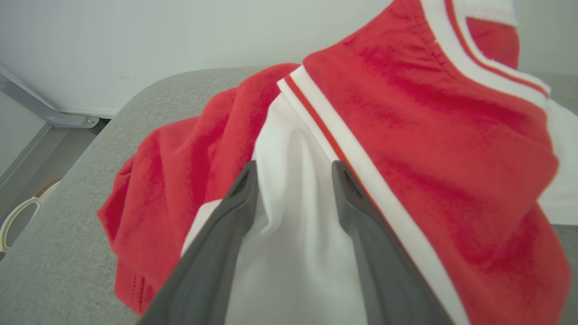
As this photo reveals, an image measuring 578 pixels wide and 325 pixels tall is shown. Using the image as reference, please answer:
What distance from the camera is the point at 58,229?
146 millimetres

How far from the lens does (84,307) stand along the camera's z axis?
4.38 inches

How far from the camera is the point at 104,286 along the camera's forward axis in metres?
0.116
